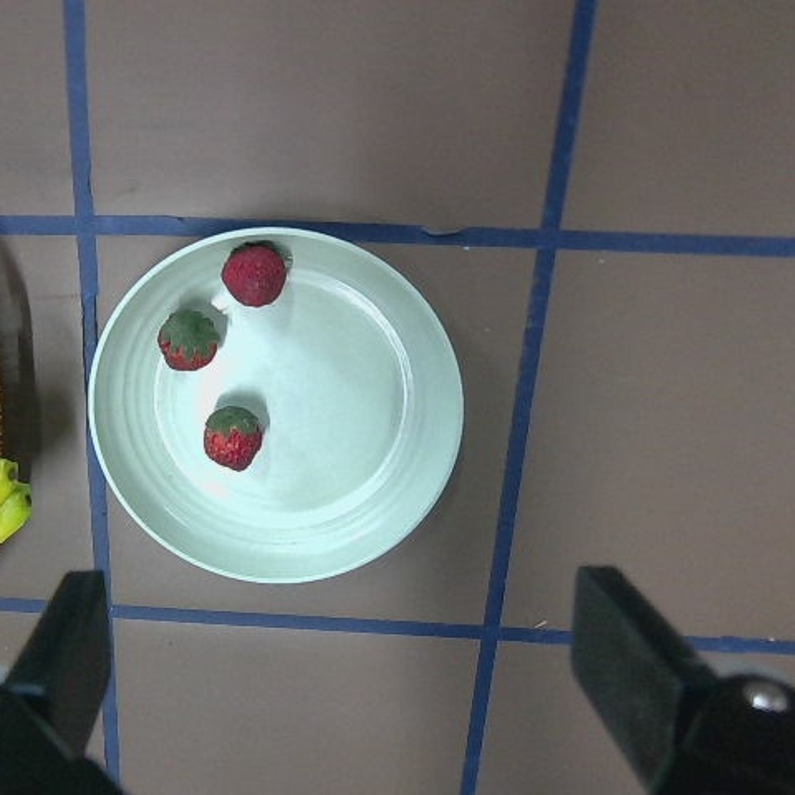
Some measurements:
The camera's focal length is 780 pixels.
How wide is the plate, so I know how far to open the claw? (Unit: mm) Digits only. -> 195
At what distance from the camera does the plate appear? (Unit: mm) Digits only. -> 421
